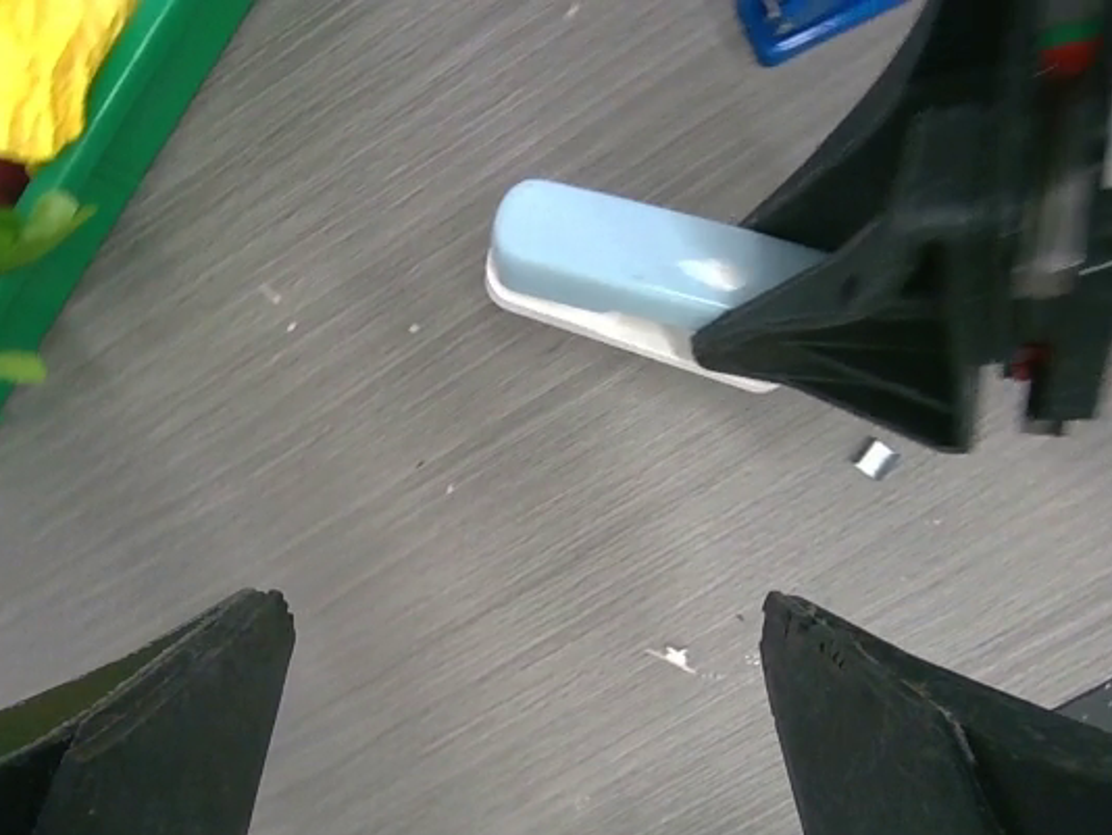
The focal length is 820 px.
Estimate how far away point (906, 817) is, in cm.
9.2
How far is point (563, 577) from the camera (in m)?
0.367
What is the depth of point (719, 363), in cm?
23.6
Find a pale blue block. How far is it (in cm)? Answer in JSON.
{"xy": [575, 248], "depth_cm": 22.0}
